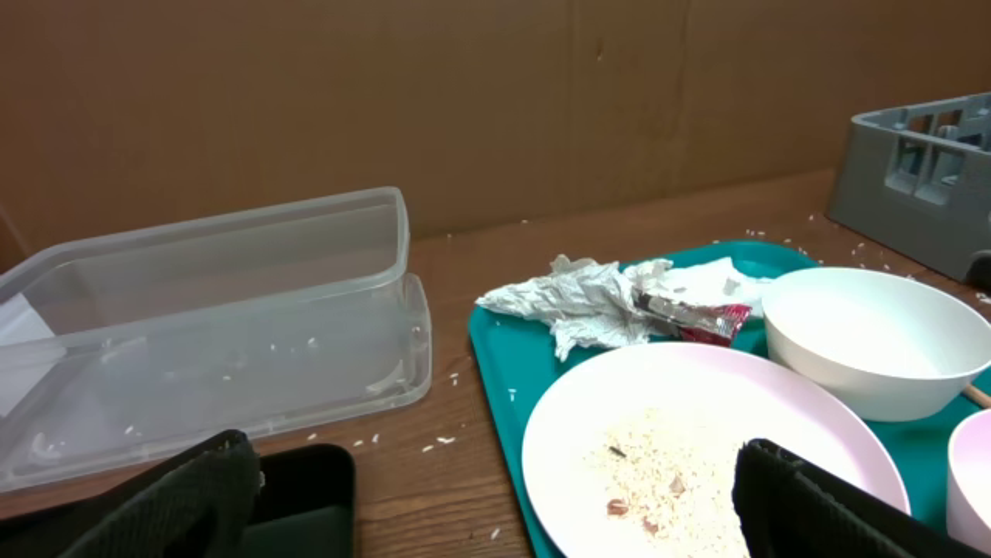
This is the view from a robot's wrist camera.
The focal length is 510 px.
**If the left and right halves of the photo were swapped, would the red wrapper end up in the left half?**
Yes

**Turning the image 90 degrees counterclockwise, in which half would the red wrapper land, top or bottom?**
Top

